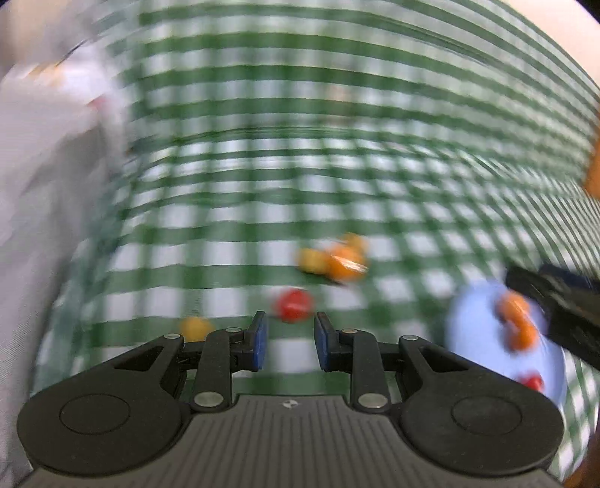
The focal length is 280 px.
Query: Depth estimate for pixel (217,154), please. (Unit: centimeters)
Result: 42.1 cm
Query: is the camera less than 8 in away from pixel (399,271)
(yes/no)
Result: no
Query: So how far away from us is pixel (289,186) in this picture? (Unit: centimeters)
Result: 37.8 cm
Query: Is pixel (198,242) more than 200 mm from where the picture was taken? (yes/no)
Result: yes
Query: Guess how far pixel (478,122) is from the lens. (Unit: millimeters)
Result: 476 mm
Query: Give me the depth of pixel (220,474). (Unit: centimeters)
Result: 3.7 cm
